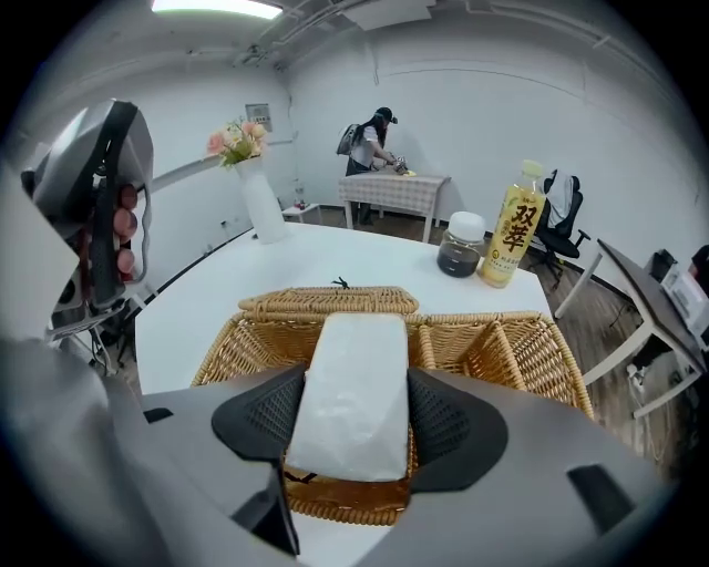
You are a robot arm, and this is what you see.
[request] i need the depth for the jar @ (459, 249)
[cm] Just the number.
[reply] 23.6
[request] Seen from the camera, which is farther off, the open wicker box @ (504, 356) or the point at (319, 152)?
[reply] point at (319, 152)
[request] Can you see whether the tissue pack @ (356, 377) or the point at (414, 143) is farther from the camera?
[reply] point at (414, 143)
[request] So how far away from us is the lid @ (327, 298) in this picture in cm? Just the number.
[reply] 15.8
